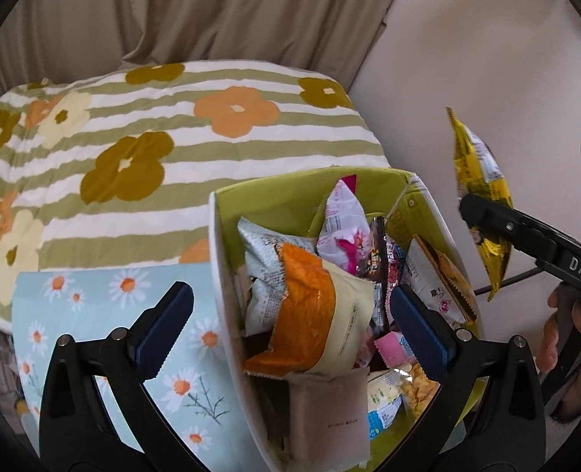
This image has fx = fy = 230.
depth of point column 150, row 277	0.269 meters
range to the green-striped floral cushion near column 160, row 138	0.565 meters
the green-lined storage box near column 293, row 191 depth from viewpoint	0.235 meters
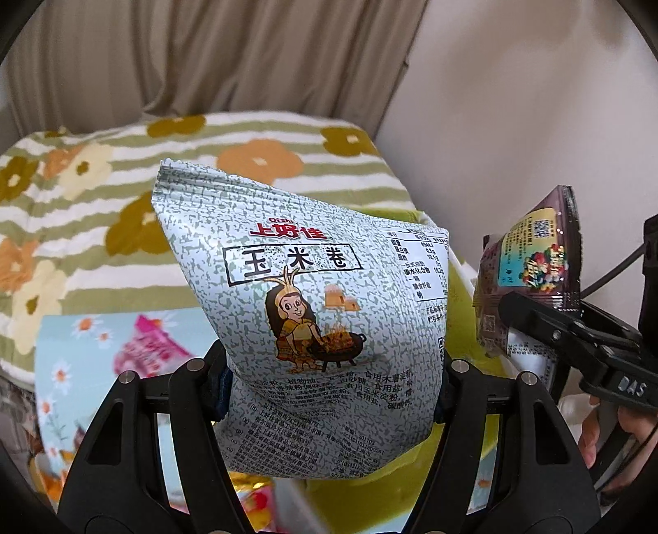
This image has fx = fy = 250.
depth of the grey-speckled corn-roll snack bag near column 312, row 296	0.057 meters
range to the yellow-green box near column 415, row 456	0.214 meters
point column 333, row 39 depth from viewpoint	0.877 meters
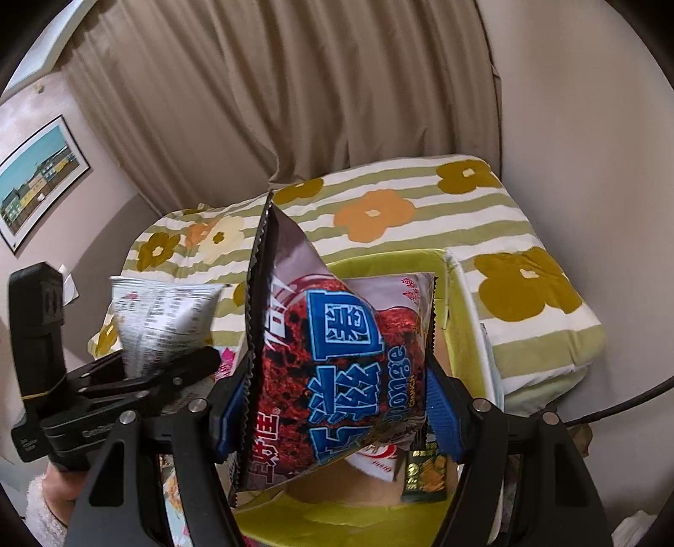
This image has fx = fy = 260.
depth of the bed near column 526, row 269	0.498 meters
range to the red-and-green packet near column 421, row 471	0.227 meters
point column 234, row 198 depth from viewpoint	1.502 meters
